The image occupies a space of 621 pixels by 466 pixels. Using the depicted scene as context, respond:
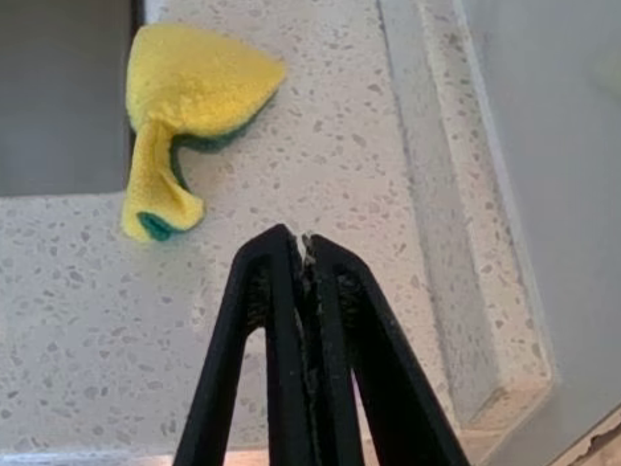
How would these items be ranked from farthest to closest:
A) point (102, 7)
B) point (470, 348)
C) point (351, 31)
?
point (102, 7) → point (351, 31) → point (470, 348)

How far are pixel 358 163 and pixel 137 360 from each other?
0.12m

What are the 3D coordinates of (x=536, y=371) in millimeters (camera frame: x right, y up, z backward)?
(74, -46, -289)

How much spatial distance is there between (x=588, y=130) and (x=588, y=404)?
83mm

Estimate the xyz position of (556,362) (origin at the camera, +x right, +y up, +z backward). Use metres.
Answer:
(0.080, -0.043, -0.287)

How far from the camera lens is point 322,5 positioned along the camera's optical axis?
41.2 centimetres

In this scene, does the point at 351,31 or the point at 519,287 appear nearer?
the point at 519,287

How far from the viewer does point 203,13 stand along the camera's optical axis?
1.320ft

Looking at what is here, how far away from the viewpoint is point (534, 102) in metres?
0.30

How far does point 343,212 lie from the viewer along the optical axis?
0.34m

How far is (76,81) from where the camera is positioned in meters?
0.59

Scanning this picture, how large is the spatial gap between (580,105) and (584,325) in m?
0.07

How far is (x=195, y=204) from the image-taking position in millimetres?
312

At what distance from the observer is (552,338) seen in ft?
0.96

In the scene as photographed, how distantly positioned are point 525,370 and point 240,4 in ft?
0.72

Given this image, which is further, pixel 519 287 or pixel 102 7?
pixel 102 7

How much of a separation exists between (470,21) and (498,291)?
0.404 ft

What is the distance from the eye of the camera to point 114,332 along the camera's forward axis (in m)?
0.30

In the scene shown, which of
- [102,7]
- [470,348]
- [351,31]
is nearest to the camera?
[470,348]

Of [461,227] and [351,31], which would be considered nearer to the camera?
[461,227]

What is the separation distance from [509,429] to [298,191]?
0.398ft

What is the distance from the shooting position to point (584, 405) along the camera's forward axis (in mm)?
269

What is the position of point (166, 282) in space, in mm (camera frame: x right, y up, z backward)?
(-54, -19, -317)
